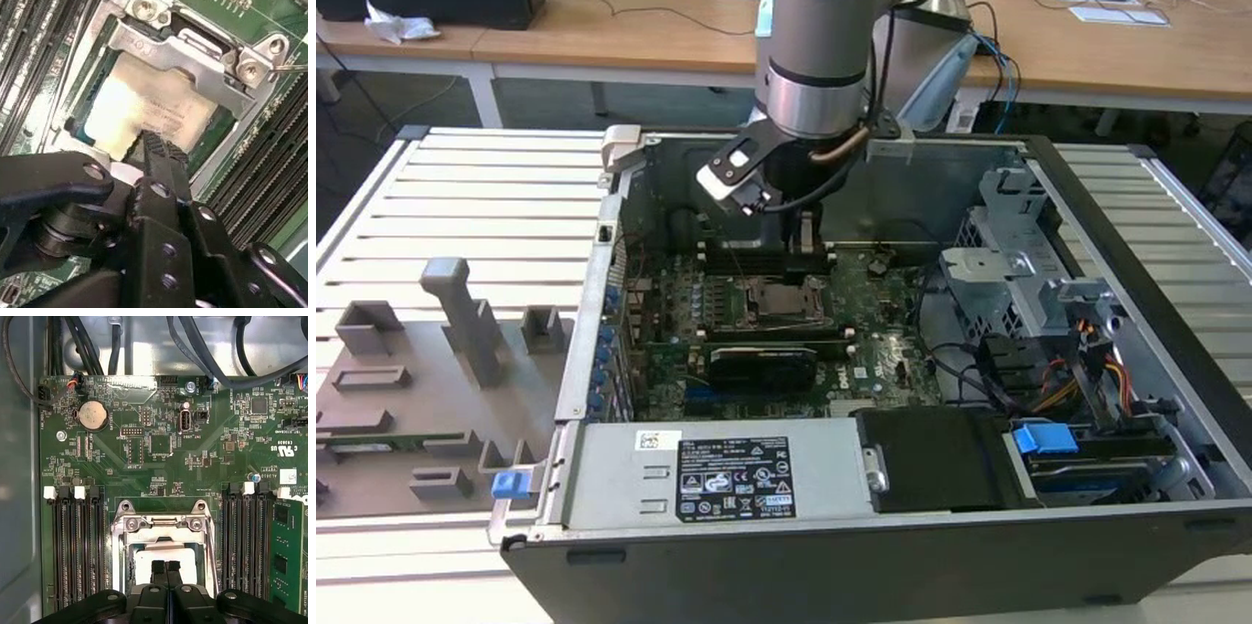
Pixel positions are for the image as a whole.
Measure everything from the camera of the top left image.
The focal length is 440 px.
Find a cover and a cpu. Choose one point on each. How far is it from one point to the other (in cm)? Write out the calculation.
Cover: at (188, 40), depth ≈ 16.1 cm
Cpu: at (144, 102), depth ≈ 16.9 cm
Offset across the image ≈ 2.7 cm
Depth offset = 16.9 − 16.1 = 0.8 cm
Distance = √(offset across the image² + depth offset²) = √(2.7² + 0.8²) = 2.8 cm
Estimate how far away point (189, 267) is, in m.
0.09
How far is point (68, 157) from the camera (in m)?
0.11
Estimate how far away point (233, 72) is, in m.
0.17
